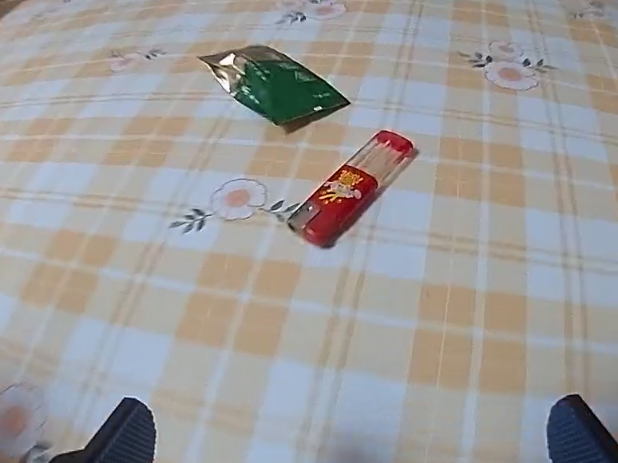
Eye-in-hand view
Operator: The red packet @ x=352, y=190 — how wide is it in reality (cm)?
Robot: 2.6
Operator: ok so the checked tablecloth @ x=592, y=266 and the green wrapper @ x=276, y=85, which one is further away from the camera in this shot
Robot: green wrapper
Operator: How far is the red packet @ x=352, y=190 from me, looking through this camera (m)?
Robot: 0.244
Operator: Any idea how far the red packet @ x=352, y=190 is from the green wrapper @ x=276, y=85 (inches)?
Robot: 4.0
